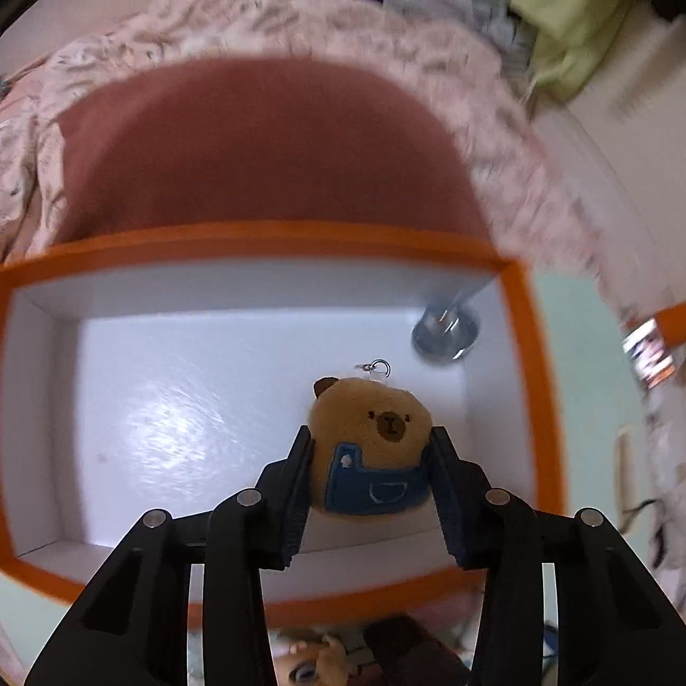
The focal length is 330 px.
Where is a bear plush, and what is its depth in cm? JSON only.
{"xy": [372, 444], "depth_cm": 10.3}
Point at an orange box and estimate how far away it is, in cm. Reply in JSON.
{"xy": [267, 243], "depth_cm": 10.4}
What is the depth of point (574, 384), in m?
0.20
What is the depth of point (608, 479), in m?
0.19
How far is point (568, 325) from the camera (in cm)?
21.9
